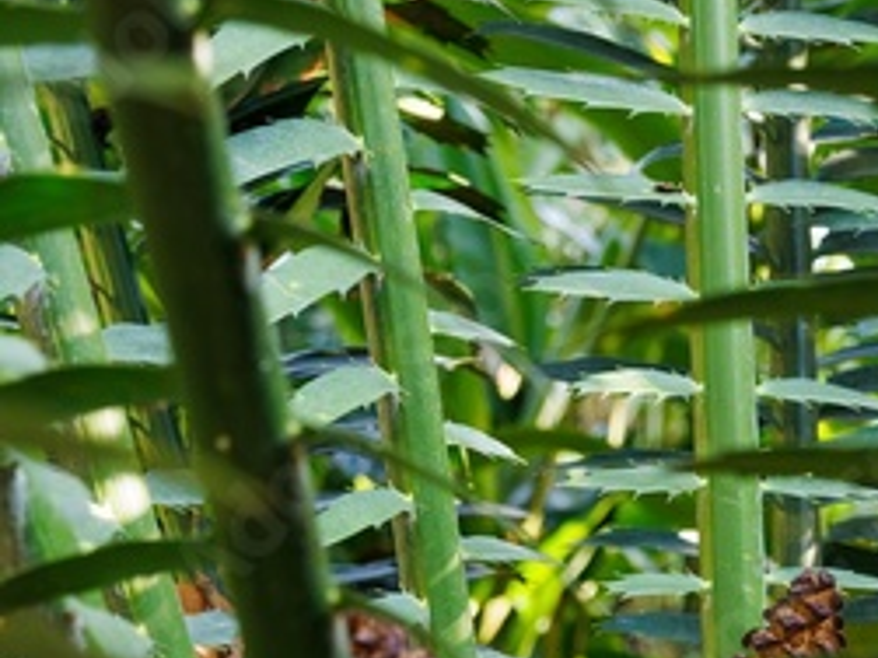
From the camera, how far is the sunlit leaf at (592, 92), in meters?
2.410
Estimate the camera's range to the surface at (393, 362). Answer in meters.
2.190
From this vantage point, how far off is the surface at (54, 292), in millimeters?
1985
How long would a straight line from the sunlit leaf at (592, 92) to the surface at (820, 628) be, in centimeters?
60.0
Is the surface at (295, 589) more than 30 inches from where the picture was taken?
Yes.
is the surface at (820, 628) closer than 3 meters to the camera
Yes.
